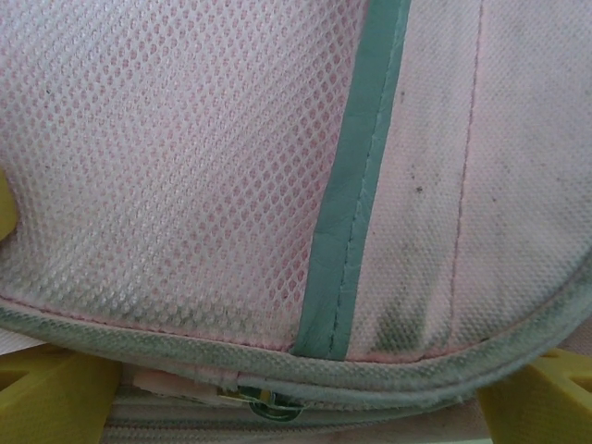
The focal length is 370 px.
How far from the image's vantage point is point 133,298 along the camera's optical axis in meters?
0.07

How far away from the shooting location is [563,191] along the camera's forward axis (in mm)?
73

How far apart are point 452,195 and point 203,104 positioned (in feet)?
0.18

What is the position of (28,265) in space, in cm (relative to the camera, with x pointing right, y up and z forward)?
(-5.2, -0.9, 7.1)

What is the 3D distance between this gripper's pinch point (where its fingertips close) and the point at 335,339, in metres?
0.03

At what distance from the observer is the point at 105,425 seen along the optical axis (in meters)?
0.09

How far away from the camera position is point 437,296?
0.07 metres

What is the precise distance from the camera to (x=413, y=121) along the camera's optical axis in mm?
76

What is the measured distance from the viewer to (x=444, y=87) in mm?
77

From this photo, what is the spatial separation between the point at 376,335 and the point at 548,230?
1.60 inches

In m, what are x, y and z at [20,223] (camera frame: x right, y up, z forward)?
(-0.055, -0.001, 0.073)

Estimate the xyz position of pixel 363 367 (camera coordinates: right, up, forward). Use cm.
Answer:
(1.3, -2.7, 6.7)

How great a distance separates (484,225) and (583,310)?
23 millimetres

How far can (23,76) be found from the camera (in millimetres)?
73

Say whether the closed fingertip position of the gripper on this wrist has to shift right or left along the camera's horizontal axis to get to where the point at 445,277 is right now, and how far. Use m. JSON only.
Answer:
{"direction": "right", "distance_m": 0.030}

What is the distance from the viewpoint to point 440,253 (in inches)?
2.90

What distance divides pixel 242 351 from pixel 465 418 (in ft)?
0.25

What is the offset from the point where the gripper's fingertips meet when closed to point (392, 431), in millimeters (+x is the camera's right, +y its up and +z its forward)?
(27, -26, 9)

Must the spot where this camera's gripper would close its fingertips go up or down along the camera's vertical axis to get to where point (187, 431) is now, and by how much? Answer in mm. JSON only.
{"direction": "down", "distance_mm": 22}

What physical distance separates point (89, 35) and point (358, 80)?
55 millimetres

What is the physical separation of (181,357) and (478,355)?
0.06 m

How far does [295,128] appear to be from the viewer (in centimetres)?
7.4
